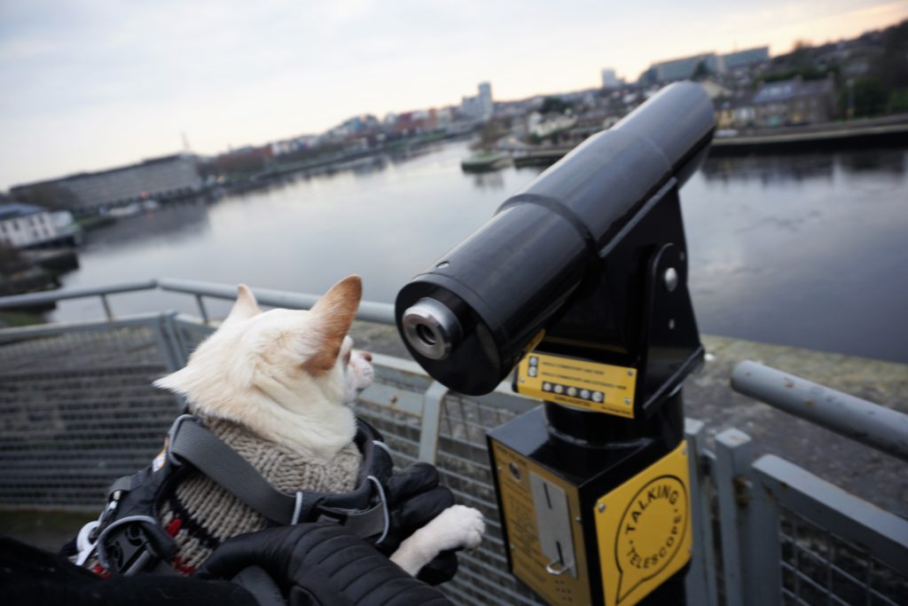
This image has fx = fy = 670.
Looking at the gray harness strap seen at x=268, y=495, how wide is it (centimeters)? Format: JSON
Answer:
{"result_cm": 2.4}
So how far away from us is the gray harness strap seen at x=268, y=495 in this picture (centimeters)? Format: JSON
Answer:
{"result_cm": 54.3}
